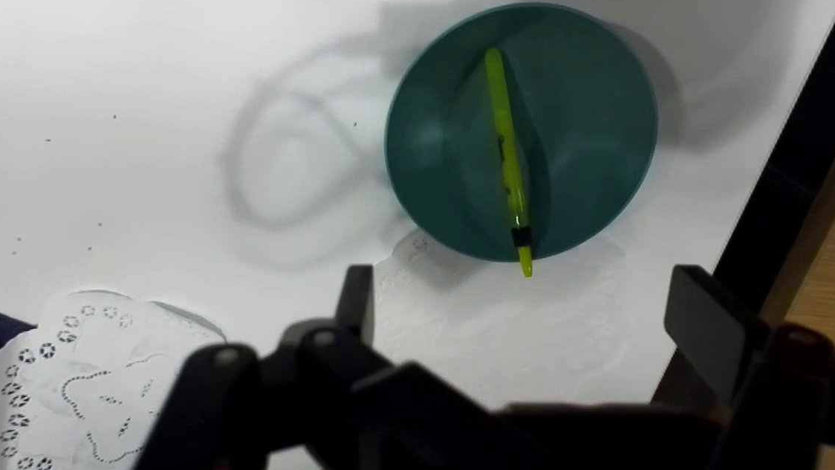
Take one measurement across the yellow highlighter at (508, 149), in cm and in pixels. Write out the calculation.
Physical span ≈ 16.6 cm
Edges: (492, 47), (528, 276)
Span in pixels = √((528 − 492)² + (276 − 47)²) = 232 px
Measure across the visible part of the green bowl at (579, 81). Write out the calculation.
Physical span ≈ 17.2 cm
Edges: (424, 229), (617, 36)
Span in pixels = √((617 − 424)² + (229 − 36)²) = 273 px
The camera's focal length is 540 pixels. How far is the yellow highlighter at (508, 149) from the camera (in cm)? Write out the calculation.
Distance from the camera = focal length × physical span / span in pixels = 540 × 16.6 / 232 = 38.6 cm
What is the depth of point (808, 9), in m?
0.38
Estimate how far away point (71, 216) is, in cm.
42.8
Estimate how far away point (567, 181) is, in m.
0.41
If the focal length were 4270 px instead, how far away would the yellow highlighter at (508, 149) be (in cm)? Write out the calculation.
Distance from the camera = focal length × physical span / span in pixels = 4270 × 16.6 / 232 = 305.5 cm
